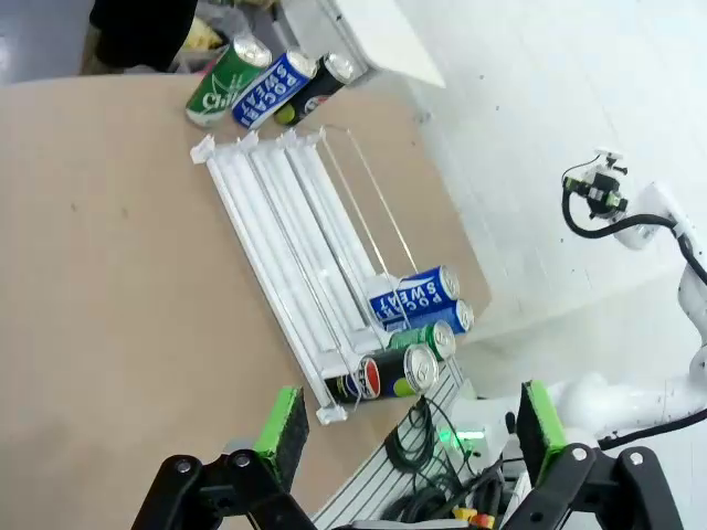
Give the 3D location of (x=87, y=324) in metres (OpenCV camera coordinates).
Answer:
(-0.243, 0.051, 0.313)

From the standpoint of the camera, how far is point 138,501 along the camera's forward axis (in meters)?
0.289

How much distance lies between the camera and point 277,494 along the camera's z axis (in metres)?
0.086

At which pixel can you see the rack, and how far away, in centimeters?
(298, 253), 53.6 centimeters

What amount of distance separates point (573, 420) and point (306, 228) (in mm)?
652

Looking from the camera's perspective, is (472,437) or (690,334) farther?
(690,334)

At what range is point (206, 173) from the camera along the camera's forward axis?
1.536 ft

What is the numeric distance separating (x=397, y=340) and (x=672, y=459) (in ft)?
6.804

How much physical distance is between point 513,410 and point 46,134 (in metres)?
0.988

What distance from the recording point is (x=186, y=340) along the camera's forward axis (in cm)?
38.6

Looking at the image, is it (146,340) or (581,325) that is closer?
(146,340)

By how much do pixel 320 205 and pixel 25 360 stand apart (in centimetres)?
45.2

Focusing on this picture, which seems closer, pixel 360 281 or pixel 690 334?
pixel 360 281

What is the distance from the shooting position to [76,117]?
0.349m

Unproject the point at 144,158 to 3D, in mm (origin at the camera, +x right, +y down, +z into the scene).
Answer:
(-238, -127, 408)

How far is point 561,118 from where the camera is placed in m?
1.541

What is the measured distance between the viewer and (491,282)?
1.911 m

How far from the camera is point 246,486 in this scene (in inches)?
3.55
